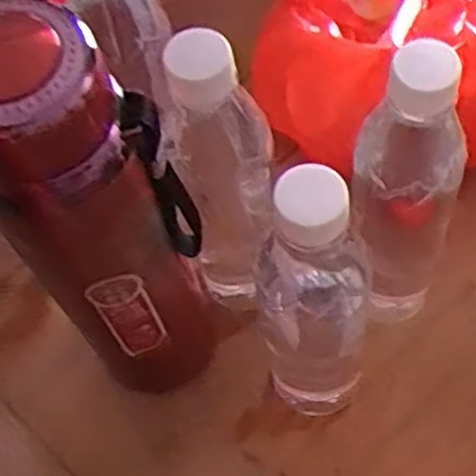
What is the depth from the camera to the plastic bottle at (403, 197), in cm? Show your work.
Opposite edges: (410, 41), (408, 317)
Physical size parallel to the image plane: about 16.3 cm
Apparent size = sqrt((410 - 408)^2 + (317 - 41)^2) = 276 px
Focal length: about 780 px
Depth = focal length * physical size / apparent size = 780 * 16.3 / 276 = 46.1 cm
